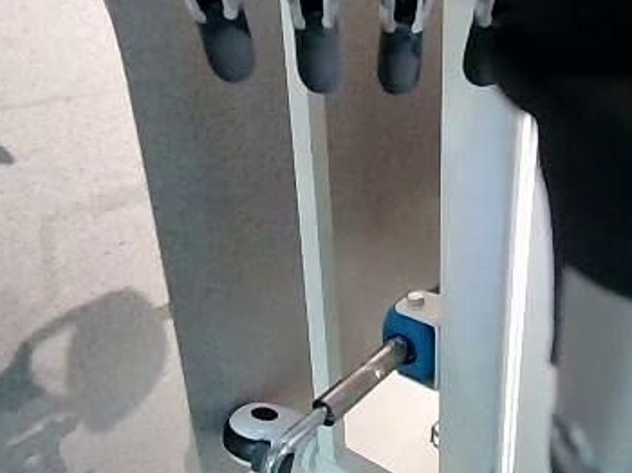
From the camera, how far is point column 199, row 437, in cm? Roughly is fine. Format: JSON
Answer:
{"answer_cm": 85}
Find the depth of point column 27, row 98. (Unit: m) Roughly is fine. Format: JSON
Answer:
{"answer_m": 0.59}
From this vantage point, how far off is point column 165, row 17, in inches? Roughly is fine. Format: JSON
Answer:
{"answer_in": 26}
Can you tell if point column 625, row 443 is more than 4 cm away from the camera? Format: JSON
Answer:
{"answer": true}
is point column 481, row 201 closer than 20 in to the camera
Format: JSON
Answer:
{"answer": true}
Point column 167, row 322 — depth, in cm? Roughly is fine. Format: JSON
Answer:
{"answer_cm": 76}
